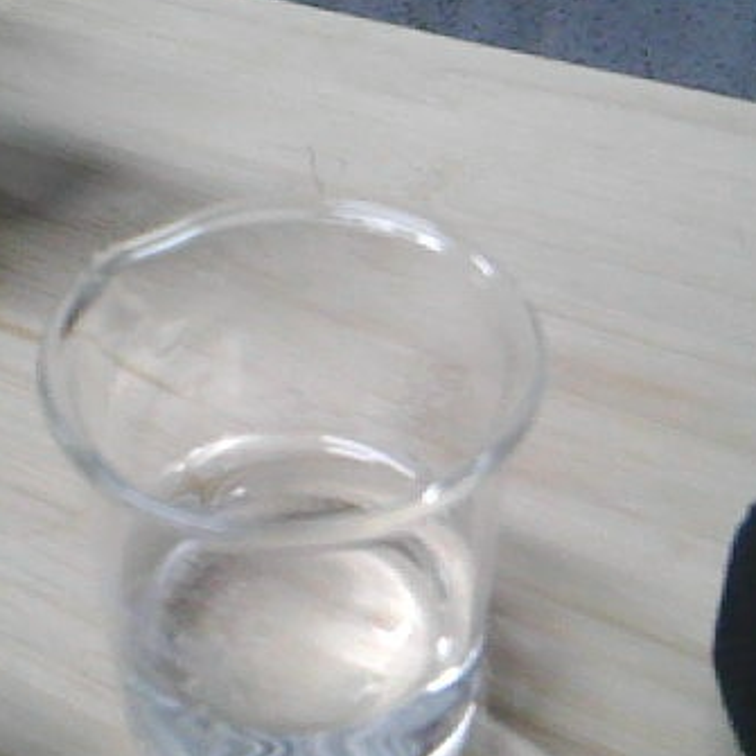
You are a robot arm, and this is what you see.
Query: Do we move right or left to line up with the bamboo cutting board @ (727, 262)?
A: left
B: right
Result: B
Query: What is the depth gap between the gripper fingertips and the bamboo cutting board @ (727, 262), along the approach direction only?
A: 6.1 cm
B: 10.3 cm
Result: B
